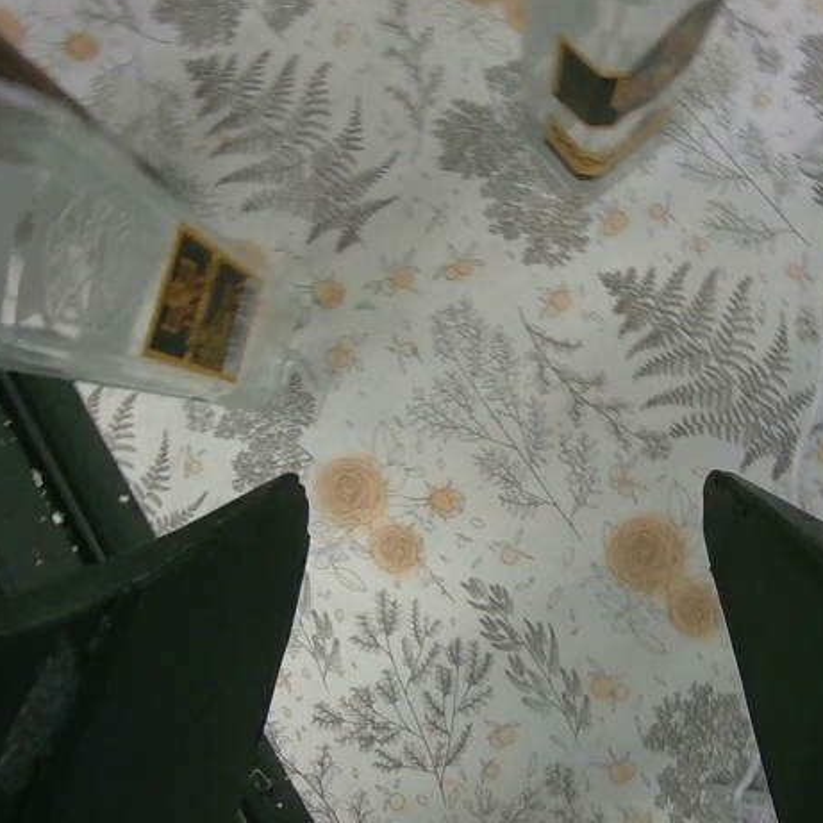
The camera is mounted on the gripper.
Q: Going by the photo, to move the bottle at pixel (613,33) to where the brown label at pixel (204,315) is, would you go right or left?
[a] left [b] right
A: a
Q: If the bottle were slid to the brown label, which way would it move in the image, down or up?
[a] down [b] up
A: a
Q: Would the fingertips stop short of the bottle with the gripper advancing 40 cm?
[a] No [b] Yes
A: a
